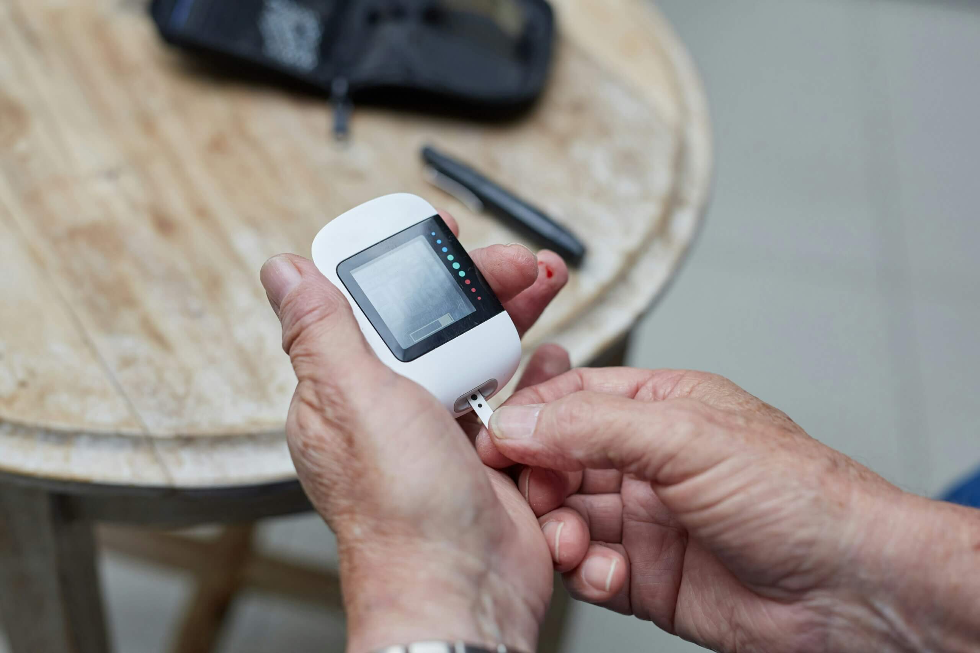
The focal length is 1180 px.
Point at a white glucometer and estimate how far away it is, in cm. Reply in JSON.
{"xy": [420, 298], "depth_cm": 47.4}
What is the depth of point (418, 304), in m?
0.47
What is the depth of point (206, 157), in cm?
56.6
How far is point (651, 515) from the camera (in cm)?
49.9
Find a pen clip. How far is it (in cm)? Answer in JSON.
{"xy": [454, 189], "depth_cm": 57.1}
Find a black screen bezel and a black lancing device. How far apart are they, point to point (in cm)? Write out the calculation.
Black screen bezel: at (464, 266), depth ≈ 48.2 cm
Black lancing device: at (508, 207), depth ≈ 55.7 cm
Difference in the image plane ≈ 3.7 cm
Depth difference = 55.7 − 48.2 = 7.5 cm
Distance = √(difference in the image plane² + depth difference²) = √(3.7² + 7.5²) = 8.4 cm
